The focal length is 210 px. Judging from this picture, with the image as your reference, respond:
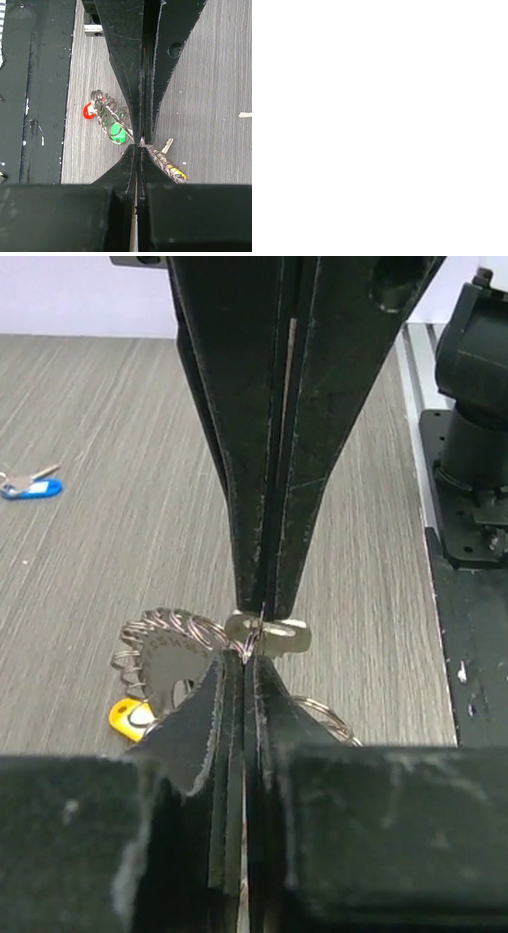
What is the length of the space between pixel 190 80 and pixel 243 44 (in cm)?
10.8

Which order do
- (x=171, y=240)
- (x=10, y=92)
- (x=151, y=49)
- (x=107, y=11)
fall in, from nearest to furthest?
(x=171, y=240) < (x=107, y=11) < (x=151, y=49) < (x=10, y=92)

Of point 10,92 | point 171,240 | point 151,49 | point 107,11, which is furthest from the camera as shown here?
point 10,92

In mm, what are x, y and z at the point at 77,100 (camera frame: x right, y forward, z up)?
(-73, 319, 38)

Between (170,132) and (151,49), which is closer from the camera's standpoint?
(151,49)

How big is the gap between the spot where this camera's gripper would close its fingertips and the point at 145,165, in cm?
4.6

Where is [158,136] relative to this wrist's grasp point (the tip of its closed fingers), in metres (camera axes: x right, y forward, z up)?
(0.042, 0.170, 0.002)

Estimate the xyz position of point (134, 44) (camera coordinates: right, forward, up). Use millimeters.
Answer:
(4, 105, 42)

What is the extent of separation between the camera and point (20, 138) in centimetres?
31.7

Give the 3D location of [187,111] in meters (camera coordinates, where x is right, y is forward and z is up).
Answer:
(0.098, 0.319, 0.023)

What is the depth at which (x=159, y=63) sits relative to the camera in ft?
0.377

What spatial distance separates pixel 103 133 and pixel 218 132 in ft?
0.598

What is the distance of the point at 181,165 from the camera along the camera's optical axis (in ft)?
1.048

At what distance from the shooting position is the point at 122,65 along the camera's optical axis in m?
0.116

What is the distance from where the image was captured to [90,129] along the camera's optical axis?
320mm

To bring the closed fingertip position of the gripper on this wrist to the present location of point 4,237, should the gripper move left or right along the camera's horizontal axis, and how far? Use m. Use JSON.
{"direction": "left", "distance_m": 0.026}

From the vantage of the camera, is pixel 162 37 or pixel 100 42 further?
pixel 100 42

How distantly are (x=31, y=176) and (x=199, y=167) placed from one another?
25.9 cm

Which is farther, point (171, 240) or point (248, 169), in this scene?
point (248, 169)

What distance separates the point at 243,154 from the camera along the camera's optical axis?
31.9 cm

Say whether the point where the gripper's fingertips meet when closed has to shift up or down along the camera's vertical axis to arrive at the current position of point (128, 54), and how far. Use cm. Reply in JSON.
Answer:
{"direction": "up", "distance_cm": 5.6}

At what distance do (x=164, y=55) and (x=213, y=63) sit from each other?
247 mm

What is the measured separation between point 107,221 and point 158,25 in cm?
8.9

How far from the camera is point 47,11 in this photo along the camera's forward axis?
12.47 inches

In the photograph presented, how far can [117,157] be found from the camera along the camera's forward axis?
31.9 centimetres

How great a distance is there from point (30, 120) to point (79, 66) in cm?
11.1

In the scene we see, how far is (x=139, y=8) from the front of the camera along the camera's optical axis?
0.088 metres
